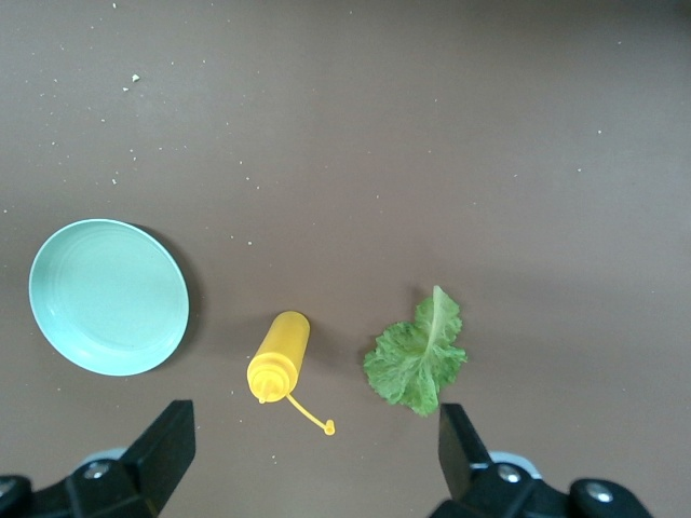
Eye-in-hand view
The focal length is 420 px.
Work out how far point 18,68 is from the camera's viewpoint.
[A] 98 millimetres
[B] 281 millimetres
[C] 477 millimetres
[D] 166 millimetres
[C] 477 millimetres
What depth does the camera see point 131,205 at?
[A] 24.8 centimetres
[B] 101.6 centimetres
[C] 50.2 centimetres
[C] 50.2 centimetres
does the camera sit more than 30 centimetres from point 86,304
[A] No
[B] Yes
[B] Yes
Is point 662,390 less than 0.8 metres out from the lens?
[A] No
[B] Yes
[B] Yes
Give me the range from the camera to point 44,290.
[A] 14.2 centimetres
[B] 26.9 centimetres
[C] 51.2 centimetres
[C] 51.2 centimetres
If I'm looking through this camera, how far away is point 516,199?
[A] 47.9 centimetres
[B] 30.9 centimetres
[A] 47.9 centimetres
